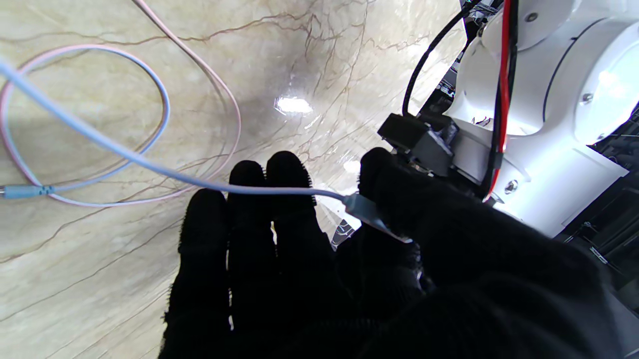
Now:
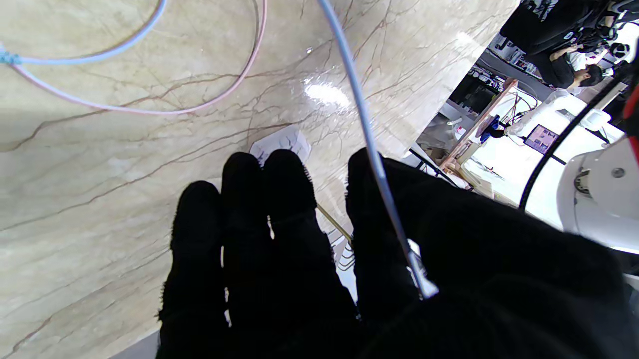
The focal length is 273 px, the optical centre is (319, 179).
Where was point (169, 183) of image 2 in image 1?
[162, 245]
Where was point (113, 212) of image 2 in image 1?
[112, 278]
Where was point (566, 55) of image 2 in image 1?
hidden
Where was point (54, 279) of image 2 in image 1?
[56, 342]
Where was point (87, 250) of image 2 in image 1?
[87, 313]
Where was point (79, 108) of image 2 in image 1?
[92, 209]
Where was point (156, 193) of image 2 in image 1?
[150, 256]
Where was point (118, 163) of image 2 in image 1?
[120, 240]
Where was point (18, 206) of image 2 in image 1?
[34, 290]
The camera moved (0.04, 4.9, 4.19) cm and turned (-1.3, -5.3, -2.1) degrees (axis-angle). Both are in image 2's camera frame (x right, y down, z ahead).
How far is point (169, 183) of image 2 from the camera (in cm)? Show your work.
Same point in image 1: (162, 245)
Lens distortion: small
With the camera's turn undone = (162, 245) rotated by (1.3, 5.3, 2.1) degrees = (193, 231)
Disparity in y = 231 - 183 = 48 px
Pixels from centre = 231 - 179 = 52 px
Depth = (focal length · move down - pixels from centre · move ahead) / disparity = (273 · 4.9 - 52 · 4.19) / 48 = (1337.7 - 217.88) / 48 = 1119.82 / 48 = 23.3 cm
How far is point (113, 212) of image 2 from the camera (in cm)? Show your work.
Same point in image 1: (112, 278)
Lens distortion: small
With the camera's turn undone = (112, 278) rotated by (1.3, 5.3, 2.1) degrees = (148, 259)
Disparity in y = 259 - 212 = 47 px
Pixels from centre = 259 - 179 = 80 px
Depth = (focal length · move down - pixels from centre · move ahead) / disparity = (273 · 4.9 - 80 · 4.19) / 47 = (1337.7 - 335.2) / 47 = 1002.5 / 47 = 21.3 cm
